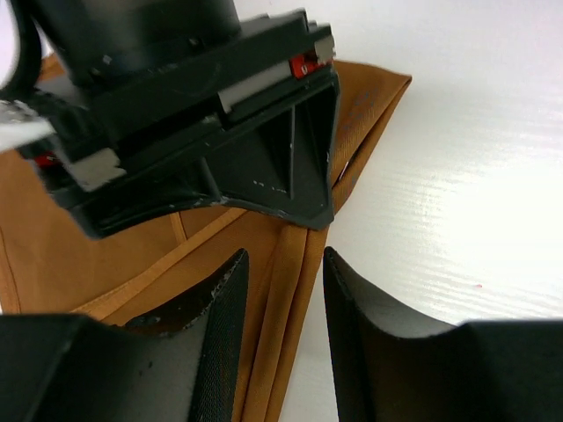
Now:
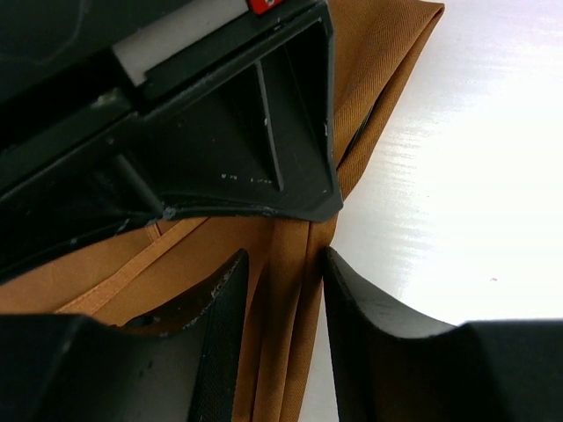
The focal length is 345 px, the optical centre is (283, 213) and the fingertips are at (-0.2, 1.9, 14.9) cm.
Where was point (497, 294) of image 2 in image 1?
[483, 299]
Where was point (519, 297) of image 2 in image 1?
[501, 302]
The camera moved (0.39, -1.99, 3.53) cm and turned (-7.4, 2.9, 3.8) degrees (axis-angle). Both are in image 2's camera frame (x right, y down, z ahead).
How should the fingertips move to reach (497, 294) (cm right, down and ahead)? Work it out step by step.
Same point in image 1: (483, 299)
Lens distortion: small
Corrected for the turn = (483, 299) rotated by (7.4, -2.9, -3.8) degrees = (460, 239)
Parallax in y = 239 - 294 = -55 px
Pixels from centre = 239 - 213 = 26 px
Depth = (focal length × move down - pixels from centre × move ahead) / parallax = (345 × (-1.99) - 26 × 3.53) / (-55) = (-686.55 - 91.78) / (-55) = -778.33 / (-55) = 14.2 cm
Right of the camera = (x - centre x) × depth / focal length = (497 - 283) × 14.2 / 345 = 8.8 cm
Down from the camera = (y - centre y) × depth / focal length = (294 - 213) × 14.2 / 345 = 3.3 cm
Offset = (right, down, depth) - fingertips = (8.8, 3.3, 14.2) - (-0.2, 1.9, 14.9) = (9.0, 1.4, -0.7) cm
Between the fingers? no
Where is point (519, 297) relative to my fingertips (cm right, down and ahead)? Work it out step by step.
Same point in image 1: (501, 302)
Lens distortion: small
Corrected for the turn = (501, 302) rotated by (7.4, -2.9, -3.8) degrees = (477, 241)
Parallax in y = 241 - 297 = -56 px
Pixels from centre = 241 - 213 = 28 px
Depth = (focal length × move down - pixels from centre × move ahead) / parallax = (345 × (-1.99) - 28 × 3.53) / (-56) = (-686.55 - 98.84) / (-56) = -785.39 / (-56) = 14.0 cm
Right of the camera ≈ 9.7 cm
Down from the camera ≈ 3.5 cm
Offset = (right, down, depth) - fingertips = (9.7, 3.5, 14.0) - (-0.2, 1.9, 14.9) = (9.9, 1.6, -0.9) cm
Between the fingers? no
